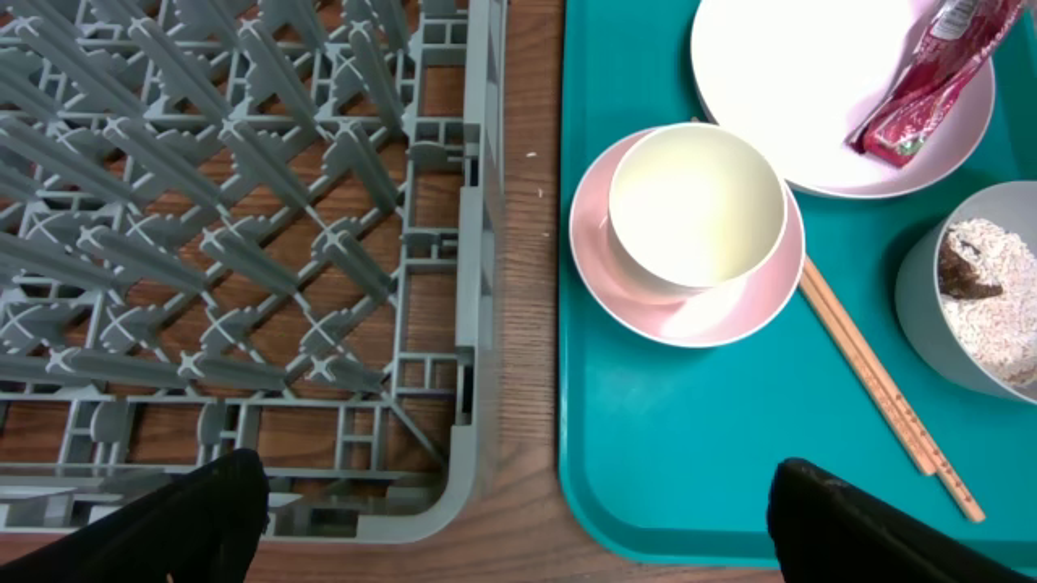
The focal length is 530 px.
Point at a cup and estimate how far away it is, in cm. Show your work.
Pixel: (697, 191)
Opposite edges: (609, 231), (781, 183)
Span in pixels = sqrt((781 - 609)^2 + (231 - 183)^2) = 179 px
Real span ≈ 7.9 cm
Depth = focal length * real span / span in pixels = 530 * 7.9 / 179 = 23.4 cm
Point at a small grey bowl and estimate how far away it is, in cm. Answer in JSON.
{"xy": [1002, 203], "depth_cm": 29.1}
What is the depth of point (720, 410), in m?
0.29
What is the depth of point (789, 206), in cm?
27.7
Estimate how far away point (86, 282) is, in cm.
27.5
